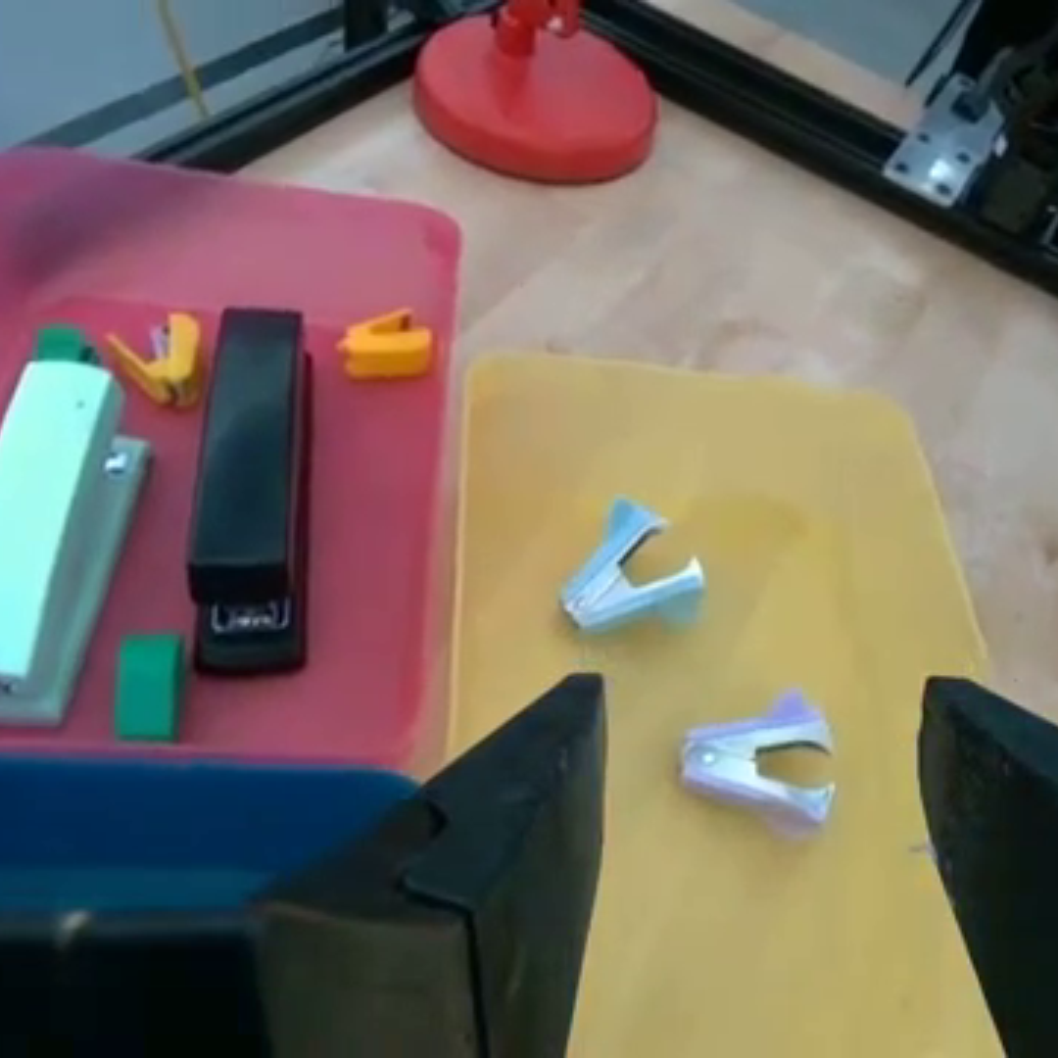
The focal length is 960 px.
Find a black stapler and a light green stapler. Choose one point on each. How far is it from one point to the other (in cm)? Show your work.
Black stapler: pixel (251, 483), depth ≈ 31.7 cm
Light green stapler: pixel (30, 545), depth ≈ 29.5 cm
Difference in the image plane ≈ 6.4 cm
Depth difference = 31.7 - 29.5 = 2.2 cm
Total distance = √(difference in the image plane² + depth difference²) = √(6.4² + 2.2²) = 6.8 cm
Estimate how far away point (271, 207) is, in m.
0.394
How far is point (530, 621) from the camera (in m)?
0.373
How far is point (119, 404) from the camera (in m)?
0.334
